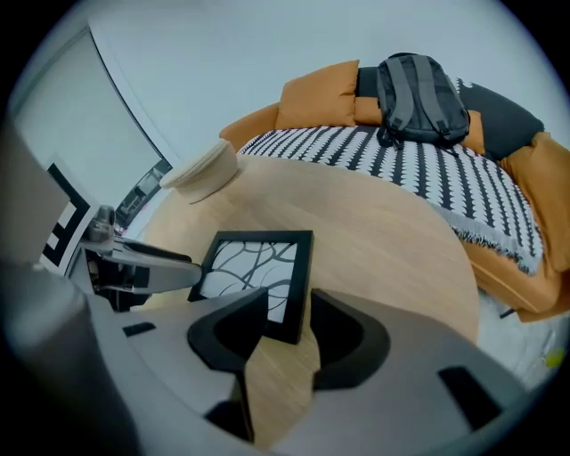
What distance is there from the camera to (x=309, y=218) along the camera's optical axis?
175 millimetres

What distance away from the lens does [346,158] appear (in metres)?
0.361

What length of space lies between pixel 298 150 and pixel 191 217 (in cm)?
44.0

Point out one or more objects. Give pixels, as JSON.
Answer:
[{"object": "grey backpack", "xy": [419, 93]}]

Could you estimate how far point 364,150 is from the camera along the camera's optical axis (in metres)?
0.355

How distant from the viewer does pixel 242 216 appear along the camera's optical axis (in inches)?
8.77

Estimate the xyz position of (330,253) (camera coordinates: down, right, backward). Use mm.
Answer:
(29, 47, -139)

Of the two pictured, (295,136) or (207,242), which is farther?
(295,136)

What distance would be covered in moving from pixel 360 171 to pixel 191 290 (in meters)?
0.441

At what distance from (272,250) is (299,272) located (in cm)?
4.3

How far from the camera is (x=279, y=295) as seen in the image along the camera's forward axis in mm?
123

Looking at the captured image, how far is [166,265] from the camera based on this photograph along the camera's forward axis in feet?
0.307

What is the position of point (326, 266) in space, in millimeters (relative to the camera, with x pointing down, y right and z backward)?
(42, 41, -132)

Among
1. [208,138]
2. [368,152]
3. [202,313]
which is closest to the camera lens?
[202,313]

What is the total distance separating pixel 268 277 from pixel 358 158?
401mm

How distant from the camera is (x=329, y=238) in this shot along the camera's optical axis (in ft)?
0.490

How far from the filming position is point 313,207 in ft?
0.601

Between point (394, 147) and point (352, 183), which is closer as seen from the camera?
point (352, 183)
